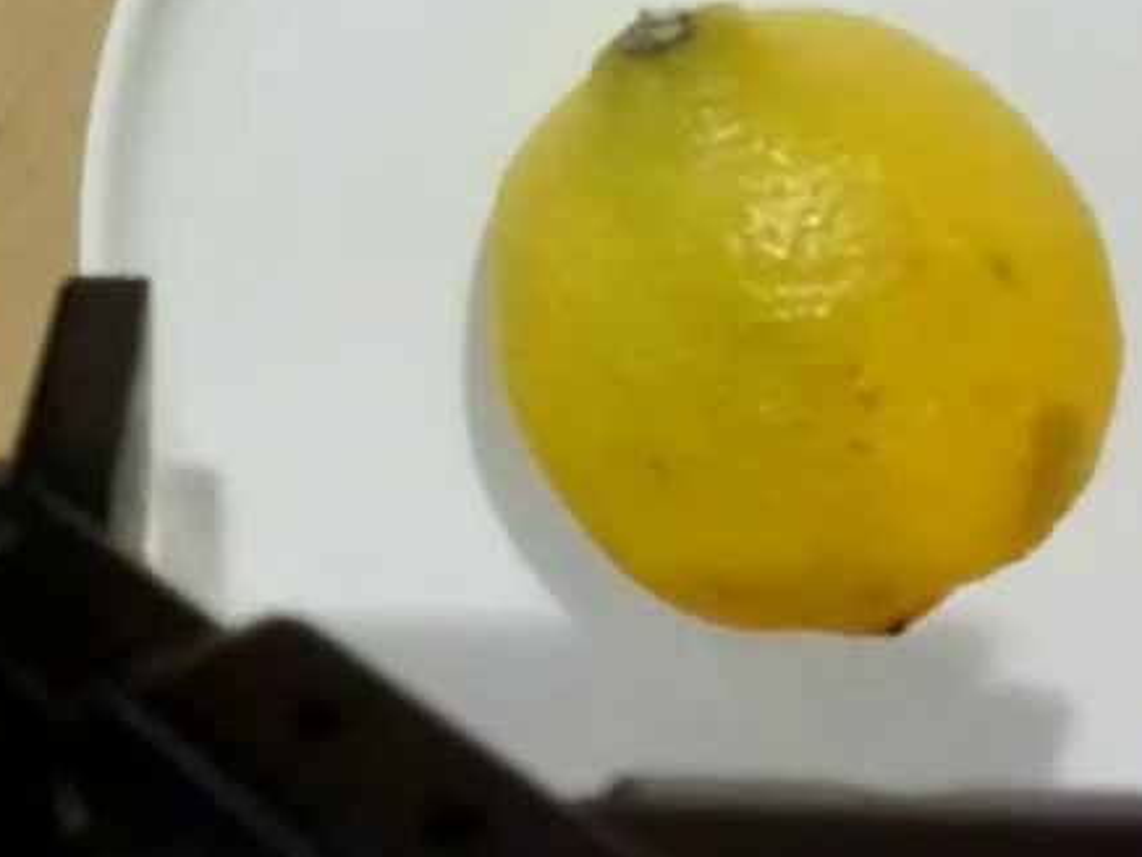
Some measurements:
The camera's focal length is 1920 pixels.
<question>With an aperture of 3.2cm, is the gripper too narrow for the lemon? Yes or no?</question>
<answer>yes</answer>
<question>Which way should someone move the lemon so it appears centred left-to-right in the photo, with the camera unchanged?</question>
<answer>left</answer>
